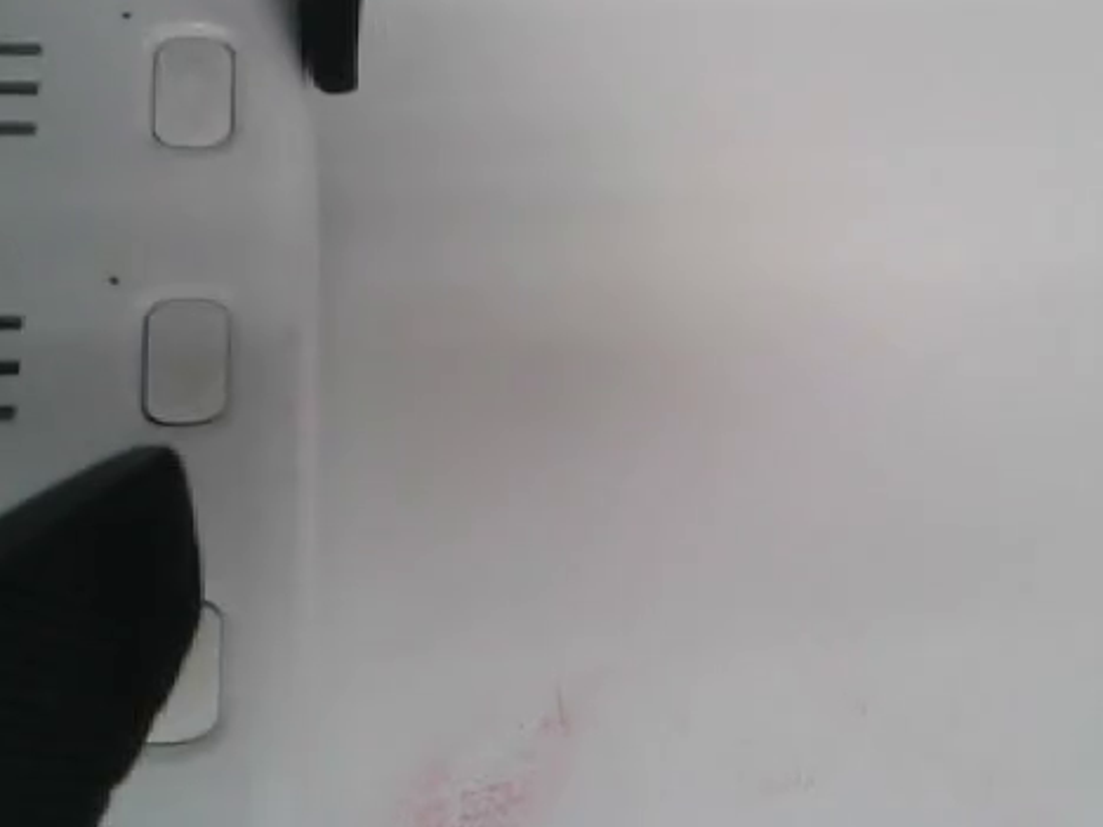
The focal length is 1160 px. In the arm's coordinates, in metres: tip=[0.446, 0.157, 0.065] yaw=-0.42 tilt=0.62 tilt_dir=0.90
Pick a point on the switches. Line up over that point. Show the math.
Switches: pixel (189, 361)
Going straight down, the gripper lands at: (571, 584)
Error right in the picture ~ -0.060 m
Error up in the picture ~ 0.030 m
Picture right, in the arm's axes = (cos(yaw), sin(yaw)) = (cos(-0.42), sin(-0.42)) = (0.913, -0.408)
Picture up, in the arm's axes = (-sin(yaw), cos(yaw)) = (0.408, 0.913)
Move = error right * picture right + error up * picture up = -0.060 * (0.913, -0.408) + 0.030 * (0.408, 0.913) = (-0.043, 0.052) m
Target = tip + move = (0.446, 0.157) + (-0.043, 0.052) = (0.403, 0.209) m
Length of the move = sqrt((-0.043)**2 + 0.052**2) = 0.067 m
Lined up to begin with (within 0.02 m)? 0.067 >= 0.02, so no
